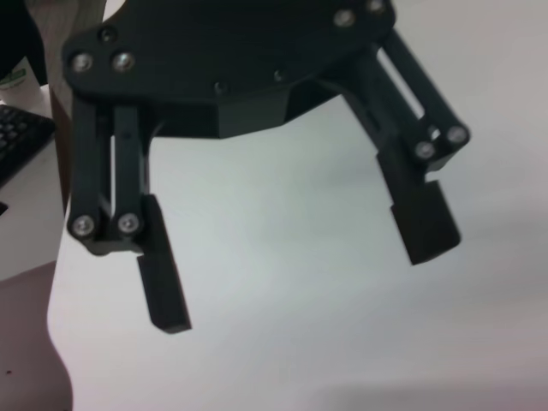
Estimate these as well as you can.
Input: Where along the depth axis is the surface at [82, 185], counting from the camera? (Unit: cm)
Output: 13.7 centimetres
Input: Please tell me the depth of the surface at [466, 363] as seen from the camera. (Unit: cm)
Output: 24.4 centimetres
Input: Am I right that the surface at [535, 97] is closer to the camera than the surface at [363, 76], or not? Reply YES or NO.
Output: NO
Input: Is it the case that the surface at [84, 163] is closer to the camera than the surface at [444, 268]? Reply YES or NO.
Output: YES
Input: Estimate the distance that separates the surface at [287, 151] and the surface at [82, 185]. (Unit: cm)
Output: 22.4 centimetres
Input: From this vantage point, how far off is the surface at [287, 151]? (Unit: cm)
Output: 35.1 centimetres
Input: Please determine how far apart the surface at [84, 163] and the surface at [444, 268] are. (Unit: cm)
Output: 20.0 centimetres
